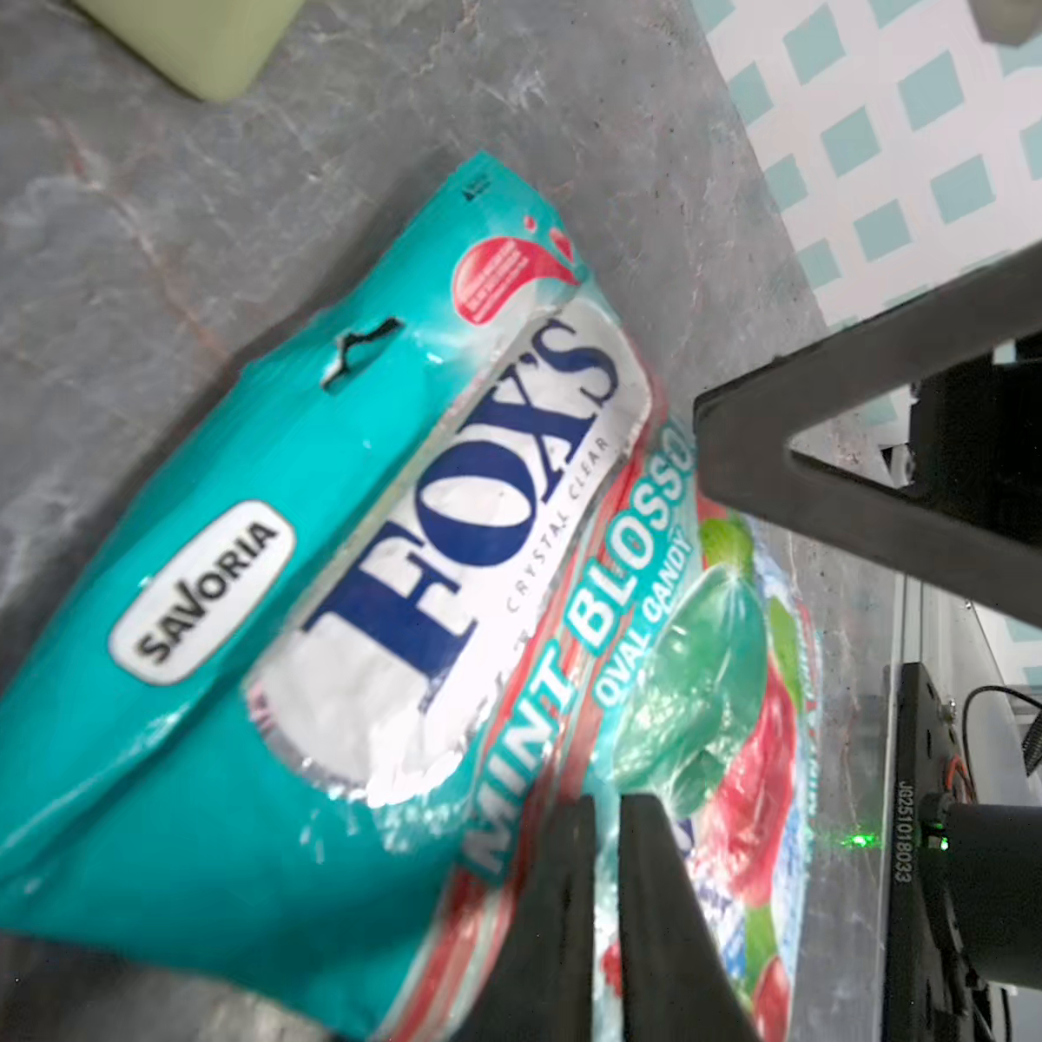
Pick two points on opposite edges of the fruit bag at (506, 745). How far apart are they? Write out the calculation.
Physical span: about 13.1 cm
Endpoints: (139, 494), (796, 943)
Span in pixels = sqrt((796 - 139)^2 + (943 - 494)^2) = 796 px
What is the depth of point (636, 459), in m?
0.11
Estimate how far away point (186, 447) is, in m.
0.08
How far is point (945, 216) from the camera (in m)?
0.39
